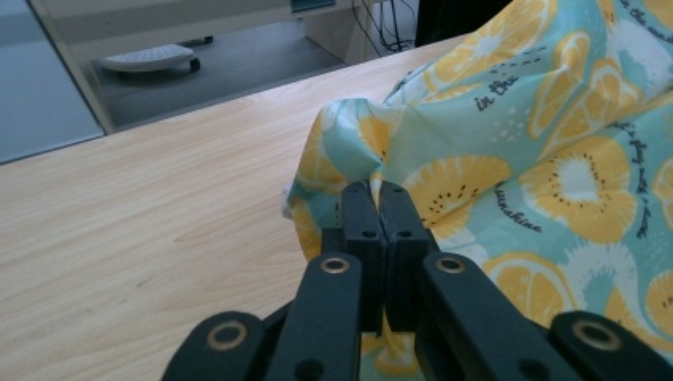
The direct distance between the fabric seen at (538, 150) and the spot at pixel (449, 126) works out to 0.044 metres.
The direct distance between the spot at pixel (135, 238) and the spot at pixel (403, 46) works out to 1.757 metres.
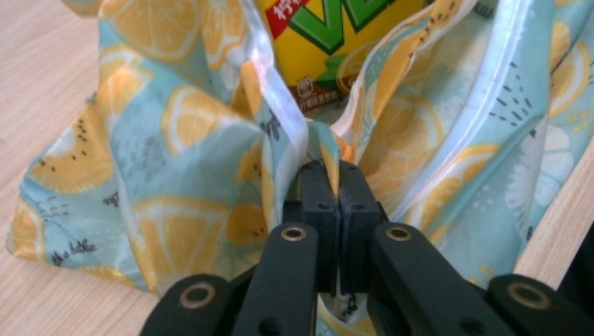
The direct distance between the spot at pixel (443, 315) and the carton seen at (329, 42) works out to 0.111 metres.
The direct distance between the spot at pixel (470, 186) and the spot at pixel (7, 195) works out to 0.245 metres.
